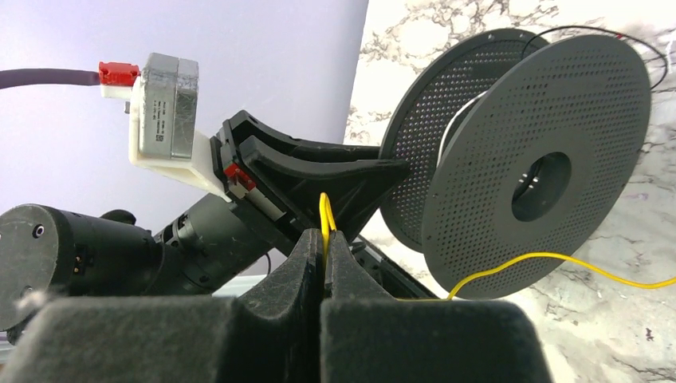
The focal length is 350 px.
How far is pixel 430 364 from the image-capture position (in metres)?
0.030

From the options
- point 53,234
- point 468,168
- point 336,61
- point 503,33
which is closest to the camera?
point 53,234

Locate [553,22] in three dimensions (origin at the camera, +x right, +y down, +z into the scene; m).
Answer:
(0.216, -0.173, 0.346)

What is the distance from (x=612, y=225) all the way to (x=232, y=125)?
0.315m

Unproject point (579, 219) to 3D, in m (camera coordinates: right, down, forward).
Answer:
(0.174, 0.018, 0.249)

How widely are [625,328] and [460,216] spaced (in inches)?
7.58

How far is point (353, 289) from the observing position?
83 millimetres

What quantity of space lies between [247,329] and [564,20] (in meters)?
0.420

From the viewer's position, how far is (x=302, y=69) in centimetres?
72.6

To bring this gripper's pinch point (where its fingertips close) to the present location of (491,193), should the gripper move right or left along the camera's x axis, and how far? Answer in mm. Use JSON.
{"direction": "right", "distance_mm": 98}

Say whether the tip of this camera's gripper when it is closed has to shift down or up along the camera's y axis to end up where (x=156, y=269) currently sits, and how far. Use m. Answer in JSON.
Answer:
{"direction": "down", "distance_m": 0.026}

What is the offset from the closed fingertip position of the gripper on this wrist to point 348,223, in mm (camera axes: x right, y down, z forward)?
(11, 2, 93)

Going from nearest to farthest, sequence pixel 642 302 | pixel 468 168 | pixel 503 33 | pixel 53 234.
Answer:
pixel 53 234 < pixel 468 168 < pixel 503 33 < pixel 642 302

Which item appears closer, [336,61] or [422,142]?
[422,142]

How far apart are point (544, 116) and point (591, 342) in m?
0.224

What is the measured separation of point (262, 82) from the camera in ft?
2.299

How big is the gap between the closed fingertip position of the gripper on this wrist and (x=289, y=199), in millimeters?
67

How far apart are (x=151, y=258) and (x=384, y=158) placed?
0.159m

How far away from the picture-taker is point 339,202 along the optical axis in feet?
0.759

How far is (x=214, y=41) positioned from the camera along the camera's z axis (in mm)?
646

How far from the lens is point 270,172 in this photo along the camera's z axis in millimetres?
197

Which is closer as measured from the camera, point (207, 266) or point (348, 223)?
point (207, 266)

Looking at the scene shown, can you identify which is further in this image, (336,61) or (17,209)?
(336,61)

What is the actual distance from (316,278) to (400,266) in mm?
470

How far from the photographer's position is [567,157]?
0.720 feet

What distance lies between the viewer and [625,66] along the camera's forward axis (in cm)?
19.9

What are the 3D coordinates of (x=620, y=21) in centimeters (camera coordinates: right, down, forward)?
(24.1, -14.8, 29.3)
